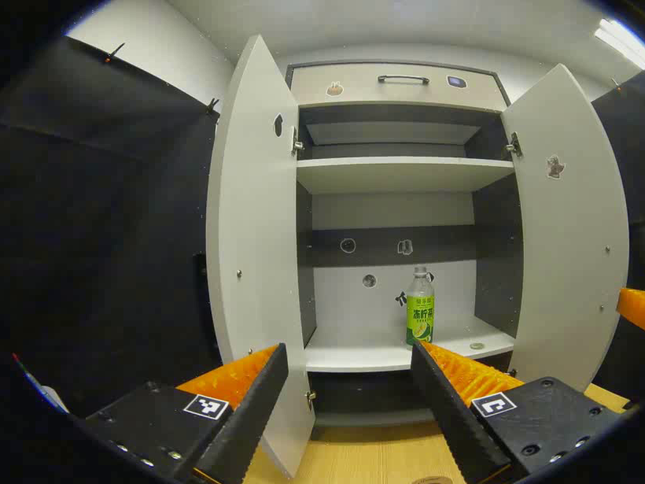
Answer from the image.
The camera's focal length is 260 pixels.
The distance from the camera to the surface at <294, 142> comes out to 43.8 cm.
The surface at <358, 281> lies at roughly 69.8 cm from the camera.
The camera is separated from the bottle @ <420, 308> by 47.8 cm.
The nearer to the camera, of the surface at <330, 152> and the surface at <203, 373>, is the surface at <330, 152>.
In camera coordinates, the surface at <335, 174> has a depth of 50.4 cm.
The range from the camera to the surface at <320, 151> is 69.2 cm.
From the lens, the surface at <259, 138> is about 28.4 cm away.
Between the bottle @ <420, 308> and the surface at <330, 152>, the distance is 52.4 cm.
